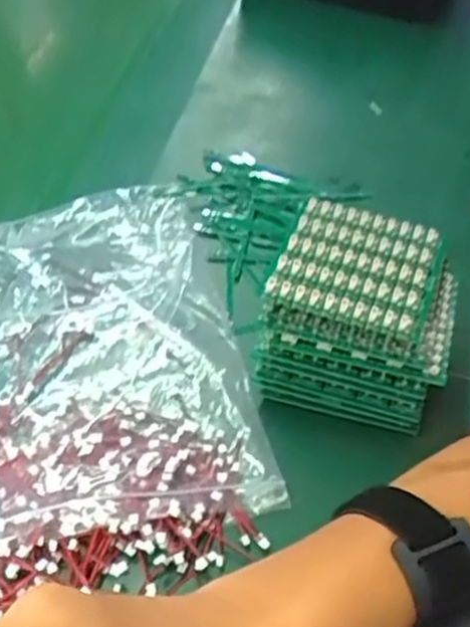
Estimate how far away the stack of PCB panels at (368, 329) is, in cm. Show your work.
Edges: (384, 214), (334, 416)
Actual size ≈ 11.2 cm
Apparent size = √((384 - 334)² + (416 - 214)²) = 208 px
Focal length ≈ 730 px
Distance = focal length × actual size / apparent size = 730 × 11.2 / 208 = 39.3 cm
